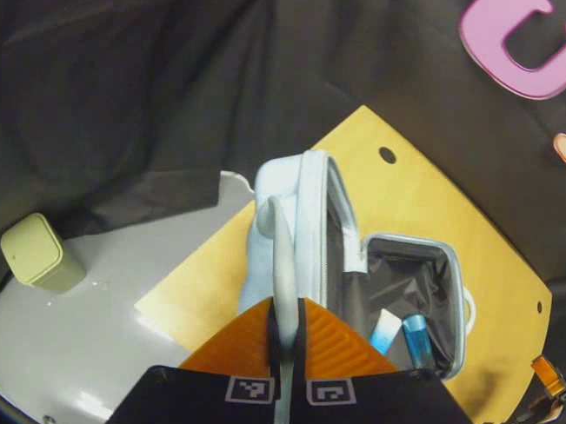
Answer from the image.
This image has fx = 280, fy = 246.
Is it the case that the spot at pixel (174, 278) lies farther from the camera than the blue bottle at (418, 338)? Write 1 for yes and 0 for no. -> 0
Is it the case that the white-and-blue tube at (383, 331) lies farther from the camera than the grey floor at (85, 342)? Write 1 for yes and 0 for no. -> 0
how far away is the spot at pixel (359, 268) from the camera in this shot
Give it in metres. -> 0.361m.
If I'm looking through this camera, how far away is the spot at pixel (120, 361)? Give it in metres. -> Close to 0.725m.
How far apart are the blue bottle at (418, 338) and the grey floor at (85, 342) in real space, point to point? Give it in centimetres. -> Roughly 102.9cm in a straight line.
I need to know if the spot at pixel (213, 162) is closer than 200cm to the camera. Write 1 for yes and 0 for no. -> 1
